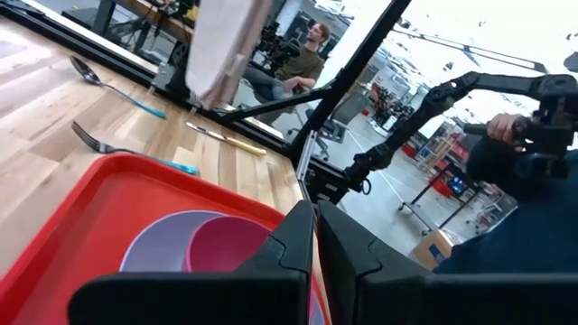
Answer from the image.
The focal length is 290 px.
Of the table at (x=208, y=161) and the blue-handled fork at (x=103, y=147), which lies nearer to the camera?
The blue-handled fork
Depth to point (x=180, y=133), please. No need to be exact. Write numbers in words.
Twenty-five inches
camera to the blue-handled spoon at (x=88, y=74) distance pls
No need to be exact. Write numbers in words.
Twenty-three inches
